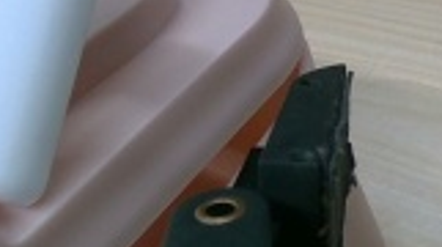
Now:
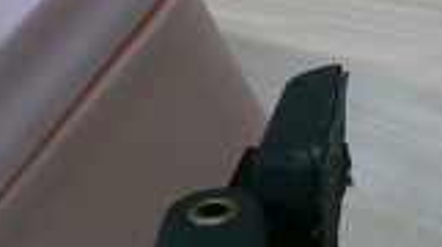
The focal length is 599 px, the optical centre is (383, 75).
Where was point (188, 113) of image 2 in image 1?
hidden
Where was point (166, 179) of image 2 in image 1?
hidden
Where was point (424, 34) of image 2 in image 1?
out of view
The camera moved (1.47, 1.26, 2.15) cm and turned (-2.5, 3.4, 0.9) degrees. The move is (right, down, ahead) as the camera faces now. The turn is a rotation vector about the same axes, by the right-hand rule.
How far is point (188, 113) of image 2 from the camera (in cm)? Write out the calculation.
Same point in image 1: hidden, so can't triangulate
Depth: about 13.3 cm
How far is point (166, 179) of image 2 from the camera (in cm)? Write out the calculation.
Same point in image 1: hidden, so can't triangulate
Depth: about 13.2 cm
